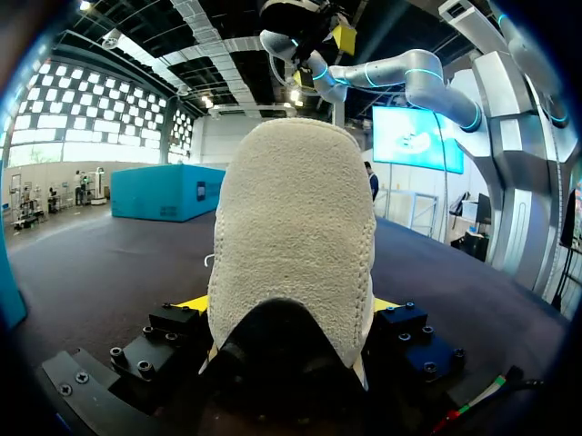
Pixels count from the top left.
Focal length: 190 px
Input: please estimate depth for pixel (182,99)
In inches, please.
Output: Around 199.4 in.
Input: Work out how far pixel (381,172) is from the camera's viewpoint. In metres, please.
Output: Around 3.720 m.
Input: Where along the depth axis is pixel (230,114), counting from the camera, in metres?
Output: Around 6.628 m.
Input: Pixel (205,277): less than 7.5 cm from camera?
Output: No.
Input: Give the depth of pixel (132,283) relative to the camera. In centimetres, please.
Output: Around 14.1 cm.
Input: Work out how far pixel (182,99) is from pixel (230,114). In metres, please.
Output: Around 2.150 m.
